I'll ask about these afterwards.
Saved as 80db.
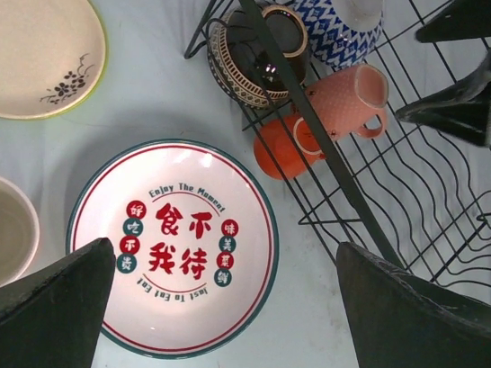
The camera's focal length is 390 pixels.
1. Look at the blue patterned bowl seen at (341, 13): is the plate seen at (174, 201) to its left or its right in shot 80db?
left
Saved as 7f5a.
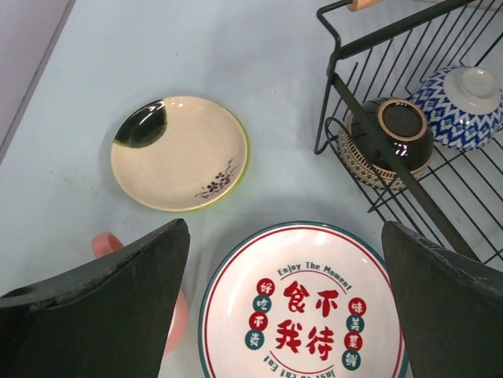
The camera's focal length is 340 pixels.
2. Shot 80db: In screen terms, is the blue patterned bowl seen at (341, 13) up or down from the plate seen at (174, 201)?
up
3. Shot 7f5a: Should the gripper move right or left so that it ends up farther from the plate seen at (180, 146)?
right
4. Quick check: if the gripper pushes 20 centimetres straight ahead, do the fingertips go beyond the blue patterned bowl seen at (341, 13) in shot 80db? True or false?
false
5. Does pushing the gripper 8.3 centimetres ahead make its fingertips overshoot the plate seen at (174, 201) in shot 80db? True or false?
false
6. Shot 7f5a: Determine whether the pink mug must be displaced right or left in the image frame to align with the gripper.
right
